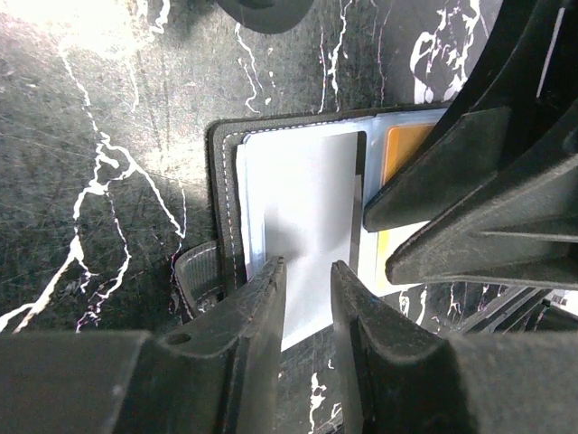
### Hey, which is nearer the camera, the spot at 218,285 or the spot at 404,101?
spot at 218,285

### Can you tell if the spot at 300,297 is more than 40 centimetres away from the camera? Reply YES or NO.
NO.

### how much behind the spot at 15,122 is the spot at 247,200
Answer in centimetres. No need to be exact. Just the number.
4

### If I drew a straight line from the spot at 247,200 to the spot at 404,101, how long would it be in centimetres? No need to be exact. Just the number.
10

